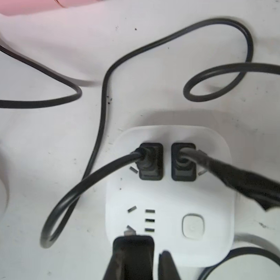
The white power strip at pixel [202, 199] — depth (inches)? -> 6.9
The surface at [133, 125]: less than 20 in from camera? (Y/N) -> Y
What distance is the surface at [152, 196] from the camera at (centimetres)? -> 18.3
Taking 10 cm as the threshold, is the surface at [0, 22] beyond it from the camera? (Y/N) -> Y
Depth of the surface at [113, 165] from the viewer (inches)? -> 5.1
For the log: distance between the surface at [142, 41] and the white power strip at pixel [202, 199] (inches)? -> 6.2
